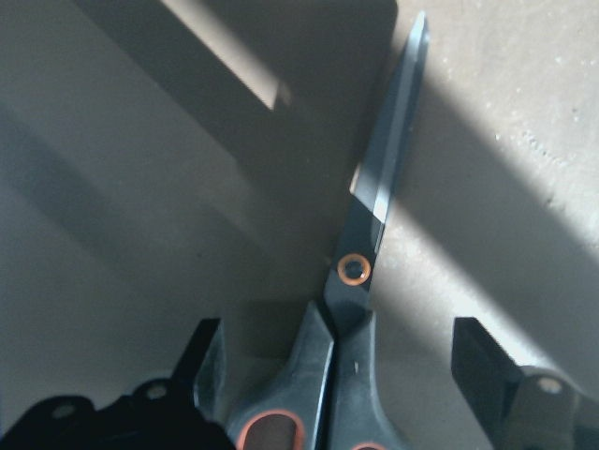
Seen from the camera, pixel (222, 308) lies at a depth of 16 centimeters.
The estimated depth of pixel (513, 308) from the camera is 15 centimeters.
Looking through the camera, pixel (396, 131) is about 14 centimeters away.
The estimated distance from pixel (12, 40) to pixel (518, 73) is 17 centimeters.
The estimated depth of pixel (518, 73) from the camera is 14 centimeters.
